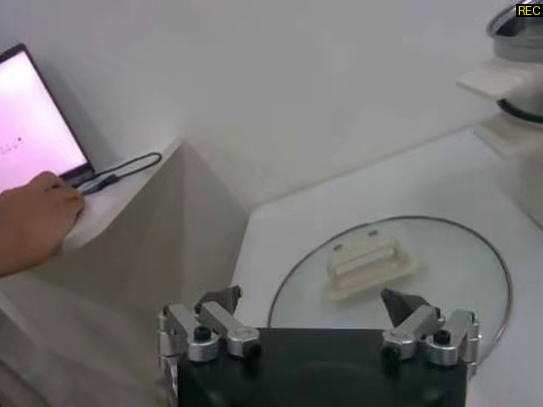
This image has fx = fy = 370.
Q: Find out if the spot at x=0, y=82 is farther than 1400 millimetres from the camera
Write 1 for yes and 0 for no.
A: 0
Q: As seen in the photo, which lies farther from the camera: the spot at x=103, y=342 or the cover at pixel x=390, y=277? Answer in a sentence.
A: The spot at x=103, y=342 is deeper.
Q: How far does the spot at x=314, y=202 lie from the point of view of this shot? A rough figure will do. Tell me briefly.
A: Looks like 676 millimetres.
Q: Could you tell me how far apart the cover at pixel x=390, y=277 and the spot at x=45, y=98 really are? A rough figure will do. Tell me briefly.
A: Around 657 millimetres, point to point.
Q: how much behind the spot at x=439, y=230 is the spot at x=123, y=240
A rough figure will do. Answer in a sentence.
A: It's 381 millimetres farther away.
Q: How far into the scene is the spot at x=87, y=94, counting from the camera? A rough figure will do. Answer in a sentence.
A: That's 698 millimetres.
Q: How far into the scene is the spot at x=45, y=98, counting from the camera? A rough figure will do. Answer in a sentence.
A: The camera is 672 millimetres from the spot at x=45, y=98.
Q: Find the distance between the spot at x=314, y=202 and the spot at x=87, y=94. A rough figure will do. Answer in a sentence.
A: I get 466 millimetres.
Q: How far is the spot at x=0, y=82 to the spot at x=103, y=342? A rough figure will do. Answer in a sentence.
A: That's roughly 668 millimetres.
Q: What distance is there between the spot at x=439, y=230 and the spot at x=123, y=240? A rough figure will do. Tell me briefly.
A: About 670 millimetres.
